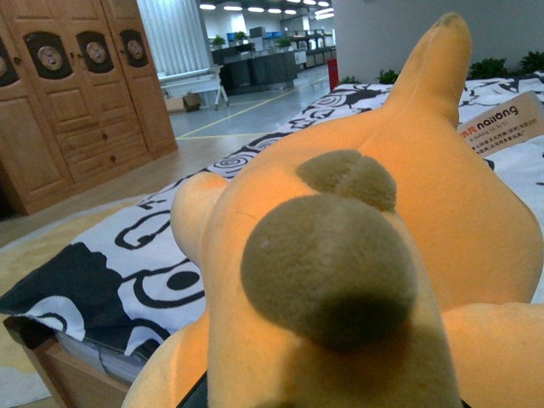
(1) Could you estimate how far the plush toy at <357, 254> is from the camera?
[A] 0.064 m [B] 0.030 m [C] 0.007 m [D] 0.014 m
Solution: A
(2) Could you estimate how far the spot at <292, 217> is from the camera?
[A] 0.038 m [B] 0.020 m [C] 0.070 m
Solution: C
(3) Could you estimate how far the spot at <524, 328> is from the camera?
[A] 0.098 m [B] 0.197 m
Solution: A
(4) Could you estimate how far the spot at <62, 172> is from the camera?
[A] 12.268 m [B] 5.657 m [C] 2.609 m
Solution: C
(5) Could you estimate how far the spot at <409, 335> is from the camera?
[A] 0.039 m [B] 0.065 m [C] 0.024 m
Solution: B
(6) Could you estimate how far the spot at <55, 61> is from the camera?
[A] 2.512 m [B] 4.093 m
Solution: A
